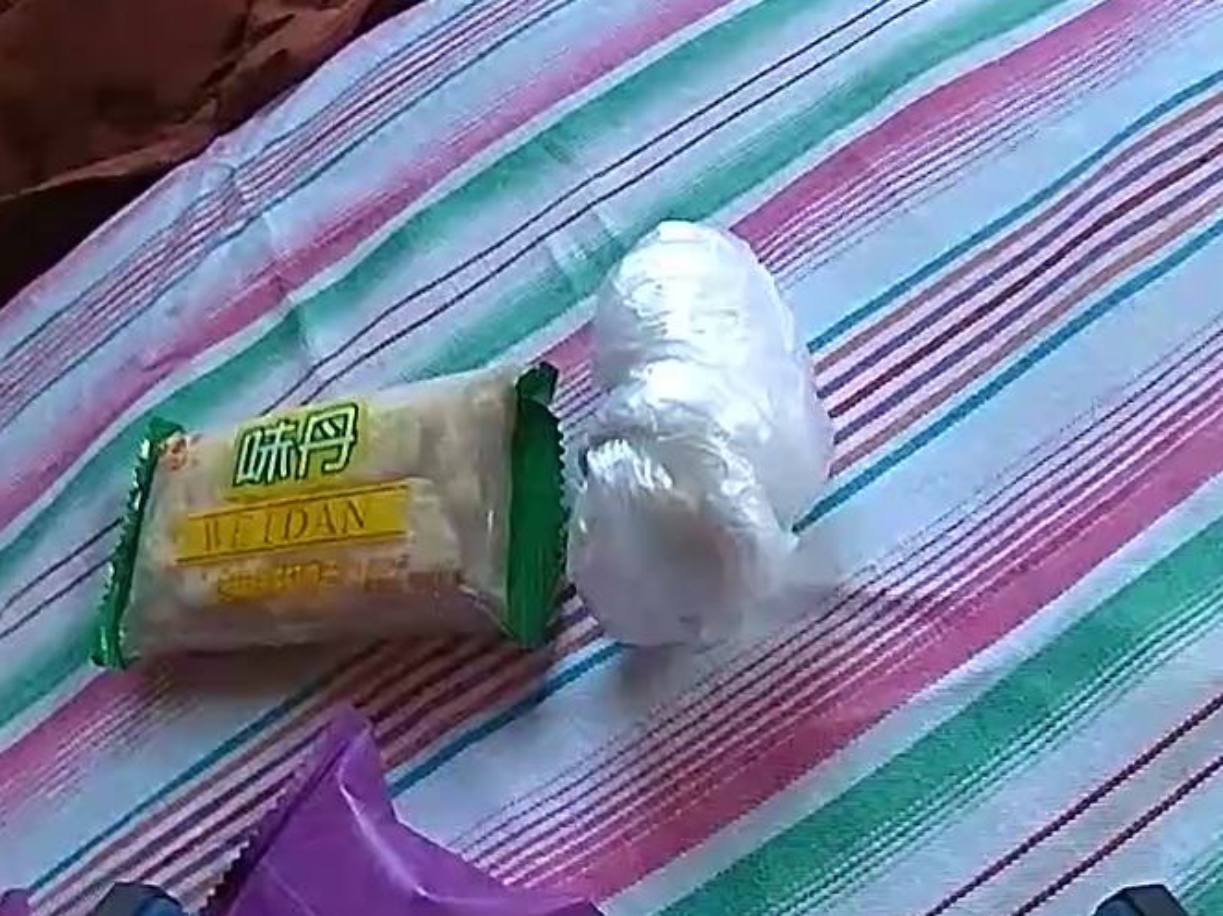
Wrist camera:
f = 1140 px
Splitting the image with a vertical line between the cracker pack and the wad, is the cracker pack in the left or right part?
left
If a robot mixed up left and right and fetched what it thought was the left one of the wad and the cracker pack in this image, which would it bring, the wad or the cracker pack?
the wad
